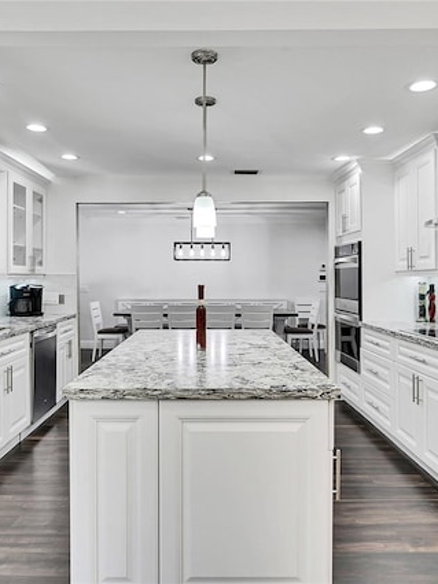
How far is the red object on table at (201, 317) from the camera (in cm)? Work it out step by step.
Edges: (201, 284), (201, 349)
Physical size ≈ 36.1 cm
Size in pixels = 349 − 284 = 65 px
Focal length ≈ 500 px
Distance = focal length × physical size ÷ size in pixels = 500 × 36.1 ÷ 65 = 277.7 cm
